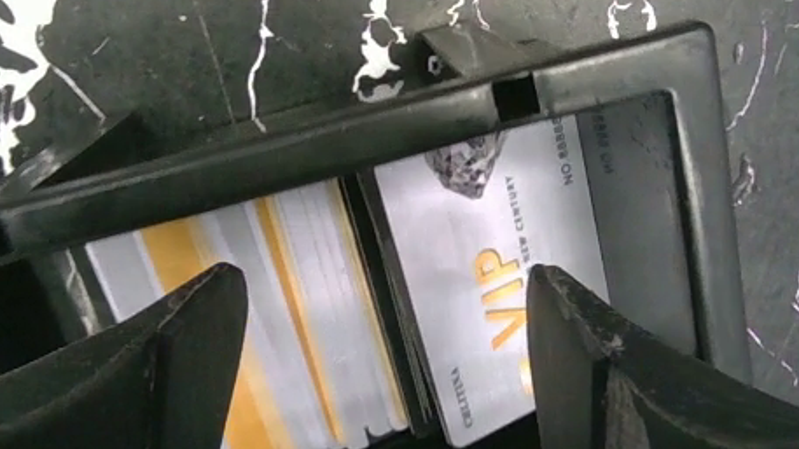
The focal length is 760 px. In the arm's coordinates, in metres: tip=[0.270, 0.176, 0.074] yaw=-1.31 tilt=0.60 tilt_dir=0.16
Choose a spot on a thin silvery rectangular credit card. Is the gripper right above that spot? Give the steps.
Thin silvery rectangular credit card: pixel (488, 210)
Going straight down, the gripper lands at: (376, 229)
Gap right in the picture ≈ 0.028 m
Gap up in the picture ≈ 0.003 m
Picture right, in the arm's axes = (cos(yaw), sin(yaw)) = (cos(-1.31), sin(-1.31)) = (0.258, -0.966)
Picture up, in the arm's axes = (-sin(yaw), cos(yaw)) = (0.966, 0.258)
Move = gap right · picture right + gap up · picture up = 0.028 · (0.258, -0.966) + 0.003 · (0.966, 0.258) = (0.010, -0.026) m
New position = tip + move = (0.270, 0.176) + (0.010, -0.026) = (0.280, 0.150) m
Length of the move = √(0.010² + (-0.026)²) = 0.028 m
Lined up (within 0.02 m)? 0.028 ≥ 0.02, so no
